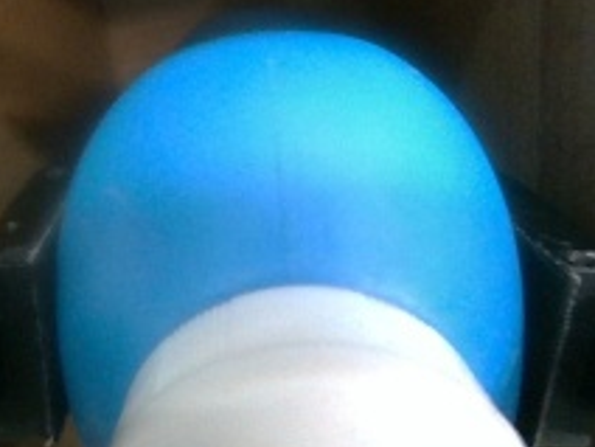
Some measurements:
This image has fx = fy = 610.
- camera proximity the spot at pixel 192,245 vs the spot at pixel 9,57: spot at pixel 192,245
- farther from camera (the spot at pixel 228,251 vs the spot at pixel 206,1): spot at pixel 206,1
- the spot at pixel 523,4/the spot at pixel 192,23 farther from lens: spot at pixel 192,23
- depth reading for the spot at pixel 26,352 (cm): 7.2
